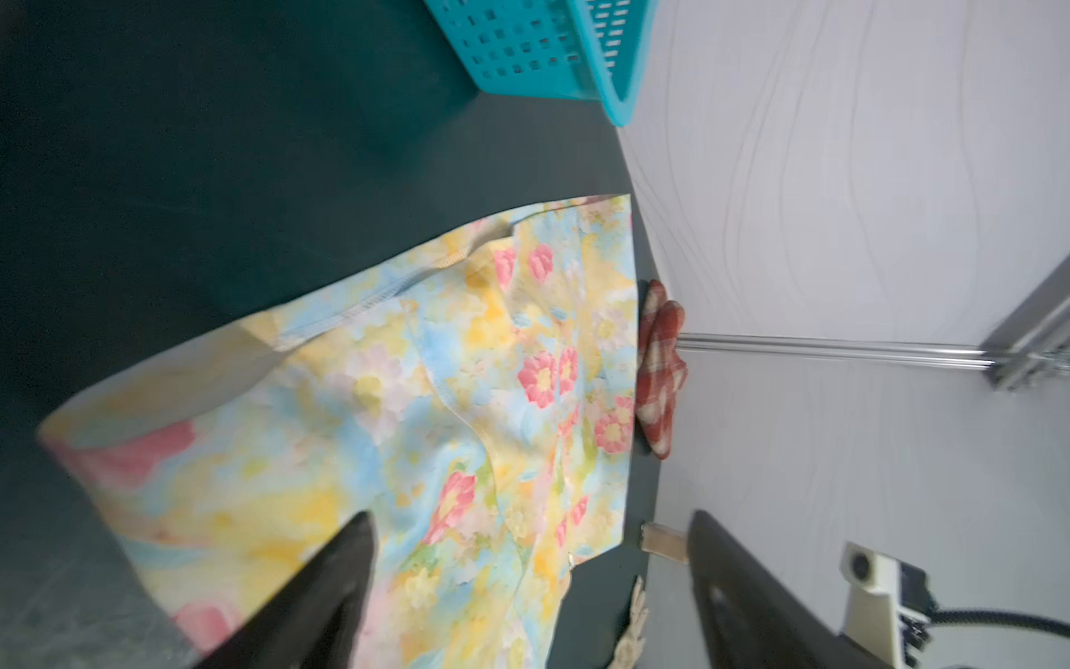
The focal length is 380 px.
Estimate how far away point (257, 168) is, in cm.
15.4
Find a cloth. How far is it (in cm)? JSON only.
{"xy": [425, 396], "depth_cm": 22.5}
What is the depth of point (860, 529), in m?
0.65
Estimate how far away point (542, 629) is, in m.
0.33
